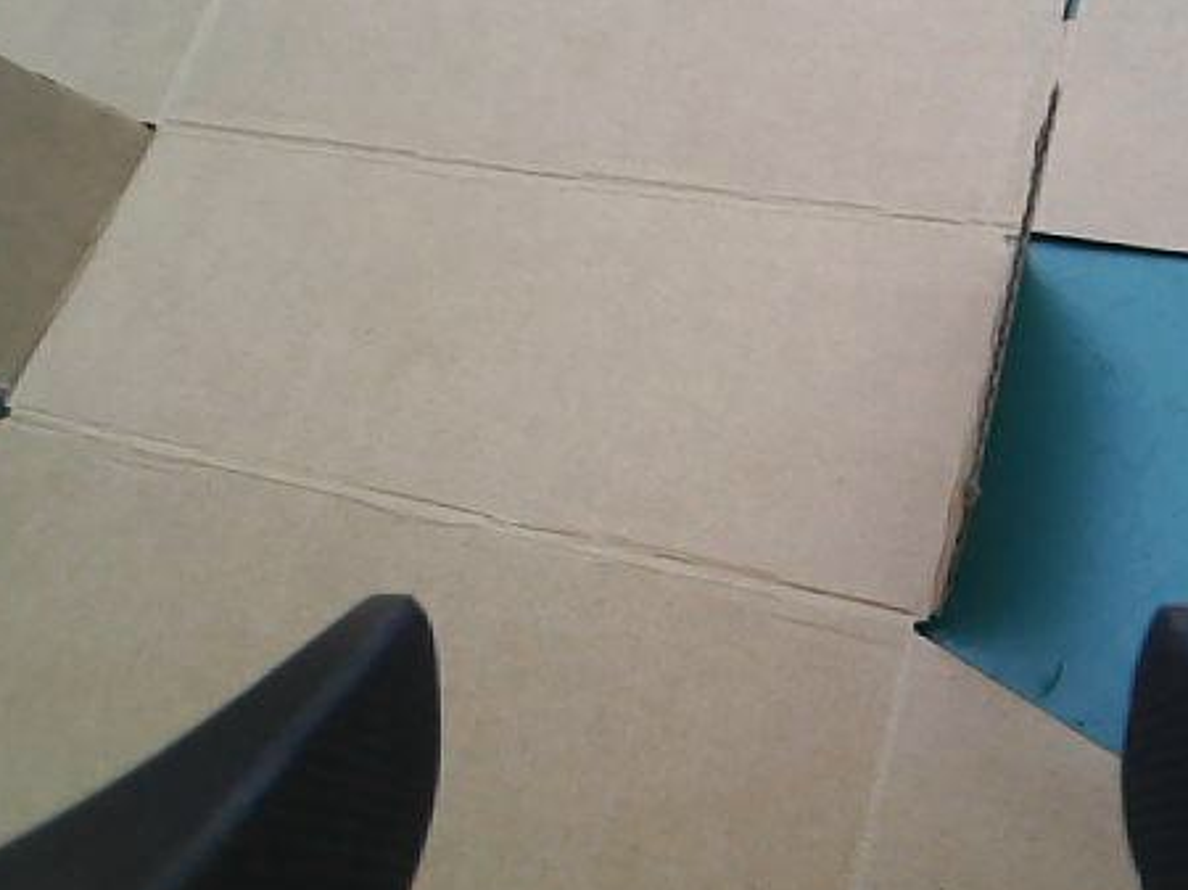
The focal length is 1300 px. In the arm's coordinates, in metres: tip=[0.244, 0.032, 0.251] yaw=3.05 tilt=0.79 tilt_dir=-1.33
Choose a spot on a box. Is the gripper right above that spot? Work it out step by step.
Box: at (590, 307)
Where the gripper would land: (1021, 792)
Error right in the picture: about -0.107 m
Error up in the picture: about 0.122 m
Picture right, in the arm's axes = (cos(yaw), sin(yaw)) = (cos(3.05), sin(3.05)) = (-0.996, 0.091)
Picture up, in the arm's axes = (-sin(yaw), cos(yaw)) = (-0.091, -0.996)
Move = error right * picture right + error up * picture up = -0.107 * (-0.996, 0.091) + 0.122 * (-0.091, -0.996) = (0.095, -0.131) m
New position = tip + move = (0.244, 0.032) + (0.095, -0.131) = (0.339, -0.099) m
Length of the move = sqrt(0.095^2 + (-0.131)^2) = 0.162 m
Lined up (within 0.02 m)? 0.162 >= 0.02, so no
